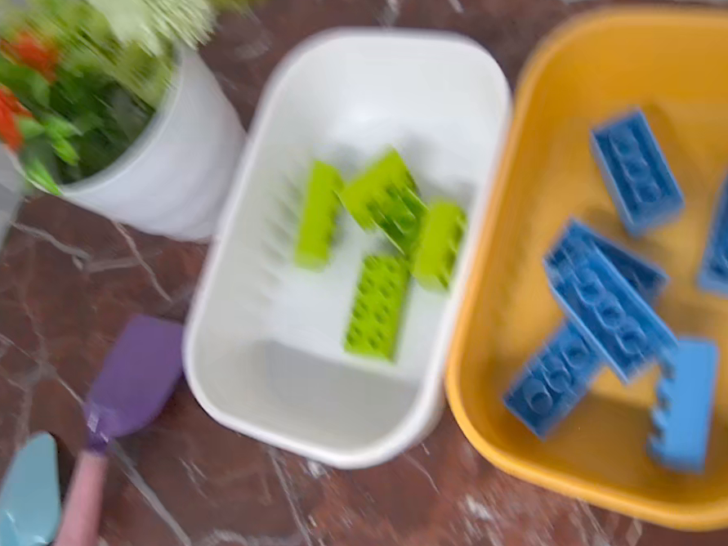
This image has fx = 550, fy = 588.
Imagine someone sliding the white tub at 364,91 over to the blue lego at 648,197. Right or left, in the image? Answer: Right.
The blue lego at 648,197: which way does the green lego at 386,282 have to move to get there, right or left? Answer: Right.
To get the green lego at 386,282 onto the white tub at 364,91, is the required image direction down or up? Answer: Up.
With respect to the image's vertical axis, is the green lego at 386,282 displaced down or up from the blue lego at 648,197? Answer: Down.
